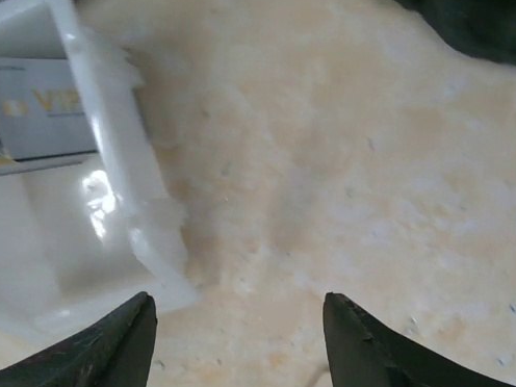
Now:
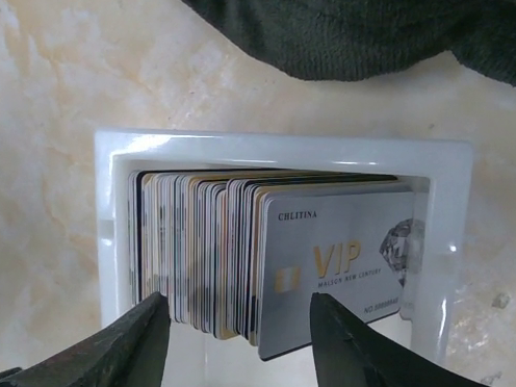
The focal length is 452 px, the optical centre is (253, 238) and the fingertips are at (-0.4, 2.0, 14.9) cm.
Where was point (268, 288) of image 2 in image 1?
out of view
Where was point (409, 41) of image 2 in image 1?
out of view
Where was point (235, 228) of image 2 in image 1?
out of view
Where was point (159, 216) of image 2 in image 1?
out of view
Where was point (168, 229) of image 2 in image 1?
out of view
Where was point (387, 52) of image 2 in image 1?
out of view
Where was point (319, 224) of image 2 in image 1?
[30, 75]
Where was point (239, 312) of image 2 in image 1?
out of view
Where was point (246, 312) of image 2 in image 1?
out of view
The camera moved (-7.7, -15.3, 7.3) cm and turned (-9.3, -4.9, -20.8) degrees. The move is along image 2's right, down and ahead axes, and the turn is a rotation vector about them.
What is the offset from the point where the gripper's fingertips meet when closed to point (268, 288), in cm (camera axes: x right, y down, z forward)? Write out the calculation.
In image 1: out of view, so can't triangulate
Estimated depth ≈ 14.7 cm
Right of the camera = (x - centre x) · depth / focal length = (268 - 253) · 14.7 / 452 = 0.5 cm
Down from the camera = (y - centre y) · depth / focal length = (288 - 238) · 14.7 / 452 = 1.6 cm
Offset = (right, down, depth) - fingertips = (0.5, 1.6, 14.7) - (-0.4, 2.0, 14.9) = (0.9, -0.4, -0.2) cm
Would the fingertips close on that exact spot? yes
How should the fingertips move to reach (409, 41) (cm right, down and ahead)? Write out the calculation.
In image 1: out of view, so can't triangulate
Estimated depth ≈ 14.8 cm
Right of the camera = (x - centre x) · depth / focal length = (409 - 253) · 14.8 / 452 = 5.1 cm
Down from the camera = (y - centre y) · depth / focal length = (41 - 238) · 14.8 / 452 = -6.5 cm
Offset = (right, down, depth) - fingertips = (5.1, -6.5, 14.8) - (-0.4, 2.0, 14.9) = (5.5, -8.5, -0.1) cm
Would the fingertips close on that exact spot? no
